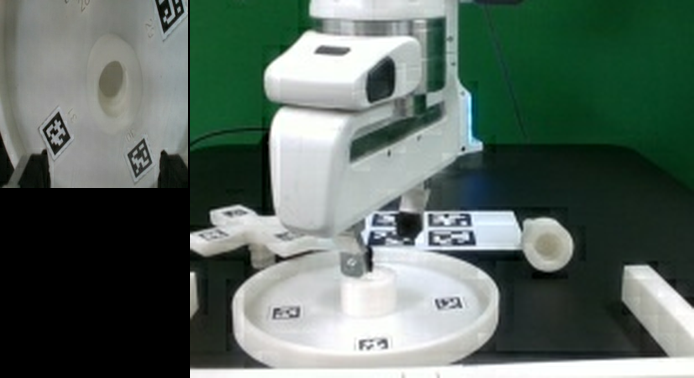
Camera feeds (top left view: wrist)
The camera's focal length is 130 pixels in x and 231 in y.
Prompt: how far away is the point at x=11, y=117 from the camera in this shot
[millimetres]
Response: Somewhere near 123 mm.

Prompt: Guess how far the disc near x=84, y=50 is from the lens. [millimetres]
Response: 120 mm, roughly.

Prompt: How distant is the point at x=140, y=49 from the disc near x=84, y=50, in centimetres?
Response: Estimated: 5.1 cm.

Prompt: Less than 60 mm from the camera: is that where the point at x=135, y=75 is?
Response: no

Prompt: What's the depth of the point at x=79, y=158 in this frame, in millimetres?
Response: I'd say 138 mm.

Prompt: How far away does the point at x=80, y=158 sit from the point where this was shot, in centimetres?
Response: Around 13.8 cm.

